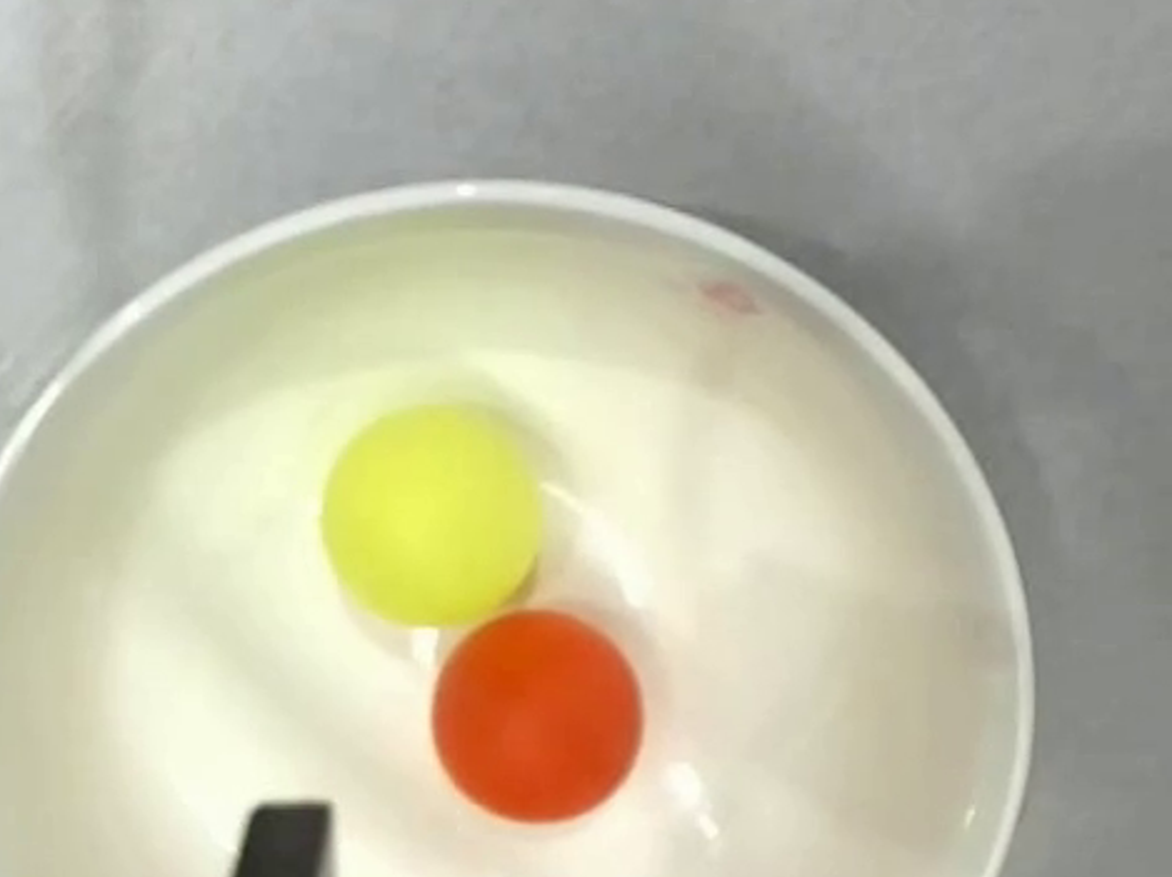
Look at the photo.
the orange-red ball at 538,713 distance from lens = 32.8 centimeters.
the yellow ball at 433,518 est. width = 3.9 centimeters.
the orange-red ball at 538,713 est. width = 3.8 centimeters.
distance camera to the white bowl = 33.3 centimeters.
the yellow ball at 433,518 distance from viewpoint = 31.6 centimeters.
